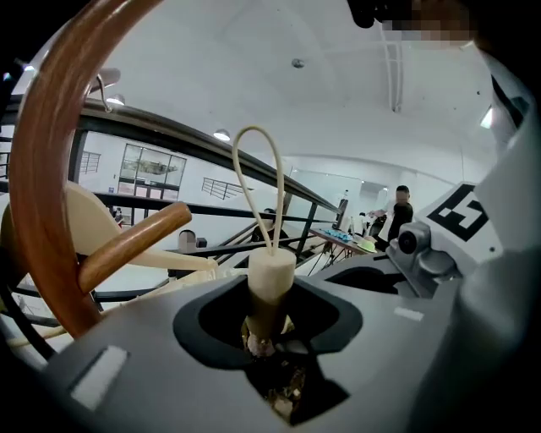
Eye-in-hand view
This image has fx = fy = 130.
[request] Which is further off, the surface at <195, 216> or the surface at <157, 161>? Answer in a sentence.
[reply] As for the surface at <195, 216> and the surface at <157, 161>, the farther away is the surface at <157, 161>.
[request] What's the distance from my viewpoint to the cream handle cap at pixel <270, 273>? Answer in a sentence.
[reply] Along the camera's viewing axis, the cream handle cap at pixel <270, 273> is 0.08 m out.
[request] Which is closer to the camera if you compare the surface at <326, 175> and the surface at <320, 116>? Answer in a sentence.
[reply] Looking at the surface at <326, 175> and the surface at <320, 116>, the camera sits closer to the surface at <320, 116>.
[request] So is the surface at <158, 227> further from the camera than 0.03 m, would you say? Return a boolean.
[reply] True
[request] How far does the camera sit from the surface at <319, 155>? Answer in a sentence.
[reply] The surface at <319, 155> has a depth from the camera of 2.69 m.
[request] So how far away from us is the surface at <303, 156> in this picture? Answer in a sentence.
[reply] Seen from the camera, the surface at <303, 156> lies at a depth of 3.01 m.
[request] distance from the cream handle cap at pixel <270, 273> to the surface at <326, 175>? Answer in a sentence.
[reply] The actual distance between the cream handle cap at pixel <270, 273> and the surface at <326, 175> is close to 4.94 m.
